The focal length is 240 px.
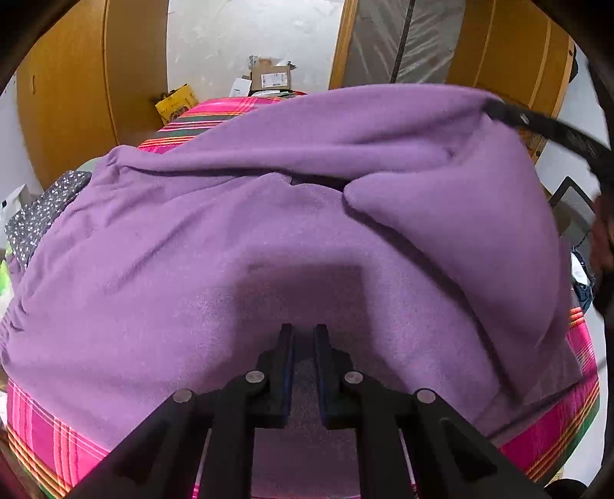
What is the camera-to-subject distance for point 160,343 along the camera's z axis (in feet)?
0.359

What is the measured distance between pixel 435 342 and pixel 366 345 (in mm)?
43

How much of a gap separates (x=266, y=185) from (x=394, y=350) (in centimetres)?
14.6

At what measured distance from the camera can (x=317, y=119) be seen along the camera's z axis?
15.2cm

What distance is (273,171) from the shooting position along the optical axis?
17.9 centimetres

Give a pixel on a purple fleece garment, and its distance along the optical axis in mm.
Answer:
(192, 250), 144 mm

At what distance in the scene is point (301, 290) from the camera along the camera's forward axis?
137 millimetres

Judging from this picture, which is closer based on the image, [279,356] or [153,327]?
[279,356]

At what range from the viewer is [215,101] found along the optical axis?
419 mm

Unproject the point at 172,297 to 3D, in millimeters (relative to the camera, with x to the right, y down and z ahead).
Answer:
(-79, 17, 126)

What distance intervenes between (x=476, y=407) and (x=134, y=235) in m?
0.263

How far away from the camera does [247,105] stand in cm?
40.1

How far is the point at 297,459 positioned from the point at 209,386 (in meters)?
0.057

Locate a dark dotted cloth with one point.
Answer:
[42, 215]

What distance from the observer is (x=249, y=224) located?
162mm

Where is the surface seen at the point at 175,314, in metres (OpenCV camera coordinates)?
(-0.075, 0.027, 0.120)

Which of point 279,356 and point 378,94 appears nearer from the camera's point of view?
point 279,356

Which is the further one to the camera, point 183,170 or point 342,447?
point 183,170

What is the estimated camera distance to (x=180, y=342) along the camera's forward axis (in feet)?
0.369
